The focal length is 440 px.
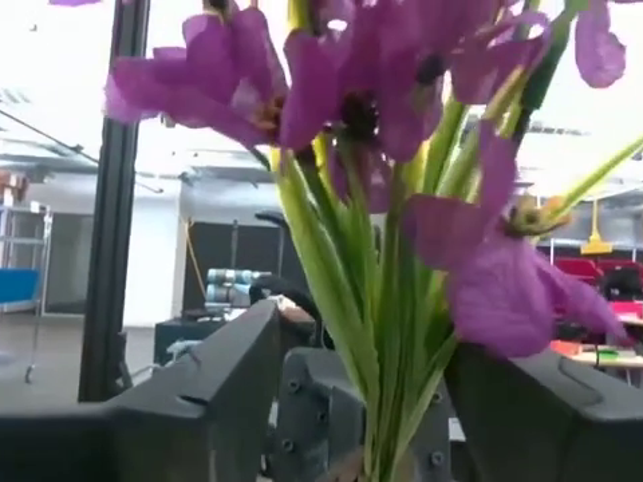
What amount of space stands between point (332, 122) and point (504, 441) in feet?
0.216

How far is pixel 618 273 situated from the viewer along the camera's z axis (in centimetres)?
402.9

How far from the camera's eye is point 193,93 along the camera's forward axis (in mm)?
84

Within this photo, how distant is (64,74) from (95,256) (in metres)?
4.038

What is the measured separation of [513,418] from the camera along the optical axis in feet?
0.234

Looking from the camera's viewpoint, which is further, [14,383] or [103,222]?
[14,383]

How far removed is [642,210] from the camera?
4.429 metres

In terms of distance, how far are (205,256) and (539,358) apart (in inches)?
180.49

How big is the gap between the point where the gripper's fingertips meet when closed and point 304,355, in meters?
0.100

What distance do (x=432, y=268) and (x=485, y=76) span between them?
38mm

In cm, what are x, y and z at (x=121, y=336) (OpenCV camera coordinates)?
(-25.0, 12.0, 53.4)

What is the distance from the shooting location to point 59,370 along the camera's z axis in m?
3.954

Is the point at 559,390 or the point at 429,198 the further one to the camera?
the point at 429,198

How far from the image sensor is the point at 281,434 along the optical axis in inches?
7.38

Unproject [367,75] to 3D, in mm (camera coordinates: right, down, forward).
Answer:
(9, -31, 81)

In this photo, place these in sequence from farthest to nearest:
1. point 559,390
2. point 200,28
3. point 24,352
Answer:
point 24,352 → point 200,28 → point 559,390

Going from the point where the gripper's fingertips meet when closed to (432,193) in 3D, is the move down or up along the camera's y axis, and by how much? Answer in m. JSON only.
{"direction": "up", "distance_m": 0.029}

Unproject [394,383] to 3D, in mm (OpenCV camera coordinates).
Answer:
(17, 33, 100)

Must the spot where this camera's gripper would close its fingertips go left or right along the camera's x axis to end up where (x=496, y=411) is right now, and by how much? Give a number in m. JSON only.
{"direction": "right", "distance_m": 0.022}

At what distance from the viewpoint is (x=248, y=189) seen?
4.660 metres

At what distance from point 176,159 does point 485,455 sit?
4957mm

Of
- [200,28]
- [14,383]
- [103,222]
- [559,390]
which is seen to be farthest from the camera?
[14,383]

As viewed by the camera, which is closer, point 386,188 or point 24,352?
point 386,188

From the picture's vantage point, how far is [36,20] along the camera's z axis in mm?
3189

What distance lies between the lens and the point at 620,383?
6.5 cm

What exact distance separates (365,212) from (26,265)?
4.608 m

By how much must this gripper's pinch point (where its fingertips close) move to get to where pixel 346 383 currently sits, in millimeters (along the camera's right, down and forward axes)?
(1, 43, 78)
